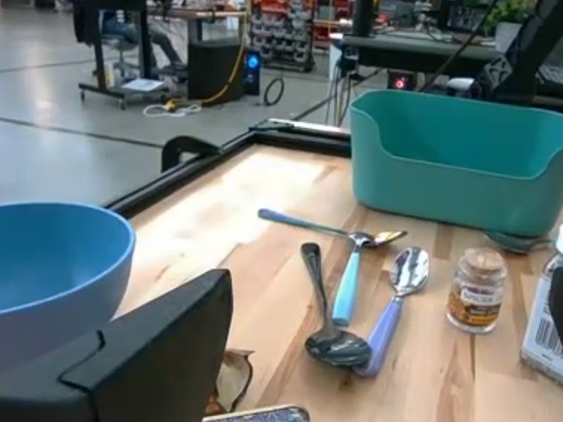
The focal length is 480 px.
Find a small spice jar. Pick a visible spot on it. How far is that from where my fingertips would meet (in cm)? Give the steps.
Where the fingertips would meet: pixel (393, 288), depth ≈ 11.0 cm
Small spice jar: pixel (474, 300), depth ≈ 36.2 cm
Forward = object depth - fingertip depth = 36.2 - 11.0 = 25.2 cm
Right of the fingertips ≈ 8.4 cm
Down from the fingertips ≈ 5.4 cm
Total distance = sqrt(forward^2 + right^2 + down^2) = sqrt(25.2^2 + 8.4^2 + 5.4^2) = 27.1 cm
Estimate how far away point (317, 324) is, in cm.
36.9
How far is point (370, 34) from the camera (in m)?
1.336
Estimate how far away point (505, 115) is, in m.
0.646
